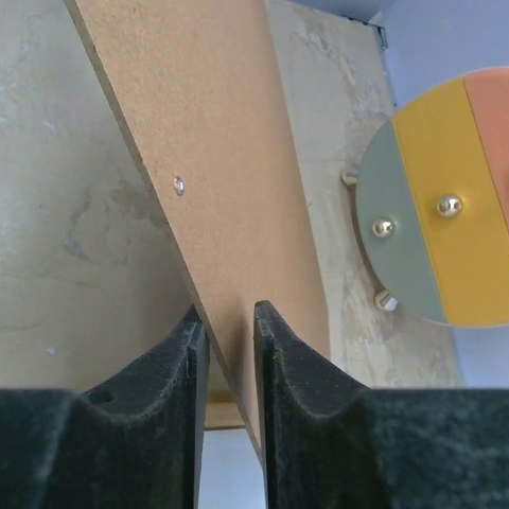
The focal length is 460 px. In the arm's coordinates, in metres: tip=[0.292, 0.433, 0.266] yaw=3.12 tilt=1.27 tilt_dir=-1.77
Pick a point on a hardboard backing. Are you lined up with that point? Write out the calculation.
Hardboard backing: at (182, 53)
Going straight down, the gripper lands at: (231, 309)
Offset right in the image ≈ -0.027 m
Offset up in the image ≈ 0.079 m
Image right, in the arm's axes = (cos(yaw), sin(yaw)) = (cos(3.12), sin(3.12)) = (-1.000, 0.022)
Image up, in the arm's axes = (-sin(yaw), cos(yaw)) = (-0.022, -1.000)
Move = offset right × image right + offset up × image up = -0.027 × (-1.000, 0.022) + 0.079 × (-0.022, -1.000) = (0.025, -0.080) m
Goal = tip + move = (0.292, 0.433) + (0.025, -0.080) = (0.317, 0.353) m
Length of the move = √(0.025² + (-0.080)²) = 0.084 m
Lined up (within 0.02 m)? 0.084 ≥ 0.02, so no
